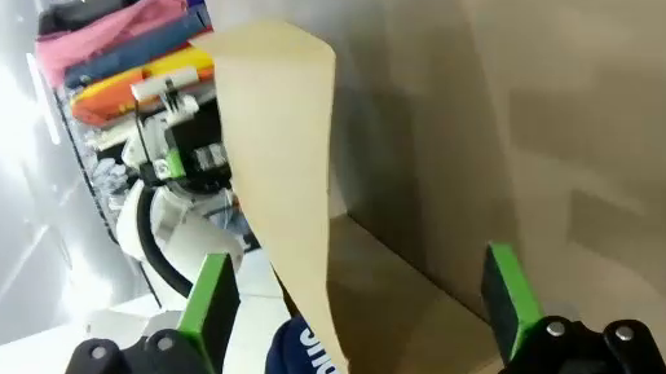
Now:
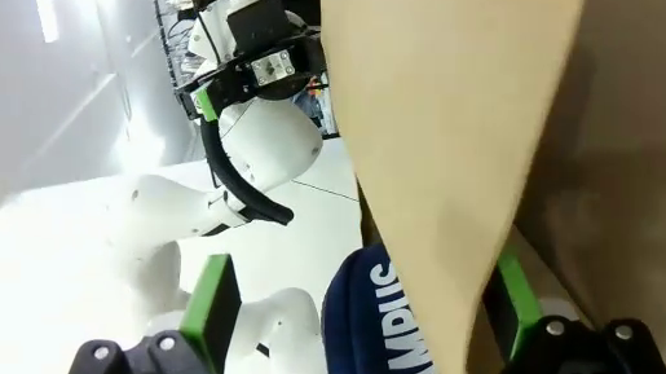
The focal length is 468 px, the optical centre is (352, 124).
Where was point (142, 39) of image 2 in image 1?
[68, 186]
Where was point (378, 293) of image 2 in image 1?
[309, 352]
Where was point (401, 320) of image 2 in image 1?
[333, 368]
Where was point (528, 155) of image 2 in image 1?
[324, 174]
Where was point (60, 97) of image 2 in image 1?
out of view
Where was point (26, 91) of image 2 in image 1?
out of view
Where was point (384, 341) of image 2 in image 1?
out of view
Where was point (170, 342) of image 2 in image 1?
on the gripper
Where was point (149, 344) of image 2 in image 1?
on the gripper
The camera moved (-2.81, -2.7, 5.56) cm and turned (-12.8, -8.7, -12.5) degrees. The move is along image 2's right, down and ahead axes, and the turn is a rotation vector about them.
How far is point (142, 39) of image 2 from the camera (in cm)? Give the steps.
In image 1: (68, 186)
Lens distortion: too large to triangulate
Depth ≈ 489.4 cm
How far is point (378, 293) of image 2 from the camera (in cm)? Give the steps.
In image 1: (309, 352)
Lens distortion: too large to triangulate
Depth ≈ 33.3 cm
